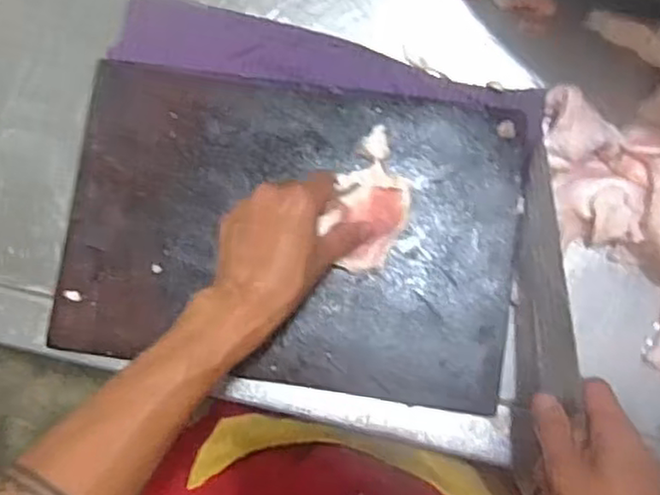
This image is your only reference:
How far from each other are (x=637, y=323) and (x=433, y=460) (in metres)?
0.21

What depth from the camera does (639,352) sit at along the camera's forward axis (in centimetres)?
57.7

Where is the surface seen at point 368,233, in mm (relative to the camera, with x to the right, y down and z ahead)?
(31, -11, 547)

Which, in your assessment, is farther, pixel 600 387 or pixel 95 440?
pixel 600 387

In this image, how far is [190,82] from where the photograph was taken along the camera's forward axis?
58.5 centimetres

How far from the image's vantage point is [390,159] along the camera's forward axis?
0.57 m

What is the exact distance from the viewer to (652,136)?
0.56 meters

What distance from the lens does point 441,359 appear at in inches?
21.85

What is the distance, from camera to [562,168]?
1.850ft

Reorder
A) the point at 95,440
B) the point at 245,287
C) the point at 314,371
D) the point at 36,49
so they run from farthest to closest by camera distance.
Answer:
the point at 36,49, the point at 314,371, the point at 245,287, the point at 95,440

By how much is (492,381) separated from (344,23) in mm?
337

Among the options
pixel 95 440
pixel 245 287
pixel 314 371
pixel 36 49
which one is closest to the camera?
pixel 95 440

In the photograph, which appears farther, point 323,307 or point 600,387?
point 323,307

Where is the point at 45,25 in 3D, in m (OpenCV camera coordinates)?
(-0.264, -0.207, 0.630)

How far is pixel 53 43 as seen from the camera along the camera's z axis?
62.4 centimetres

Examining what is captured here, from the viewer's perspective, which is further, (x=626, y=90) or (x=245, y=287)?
(x=626, y=90)

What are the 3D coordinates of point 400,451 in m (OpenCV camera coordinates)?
(0.063, 0.181, 0.605)

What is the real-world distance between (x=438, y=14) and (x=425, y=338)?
0.28 metres

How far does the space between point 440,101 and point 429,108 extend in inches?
0.53

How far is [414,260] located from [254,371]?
0.527ft

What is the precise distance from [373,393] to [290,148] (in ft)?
0.71

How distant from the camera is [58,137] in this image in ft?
2.02

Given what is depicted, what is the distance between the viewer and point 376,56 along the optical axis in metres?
0.61
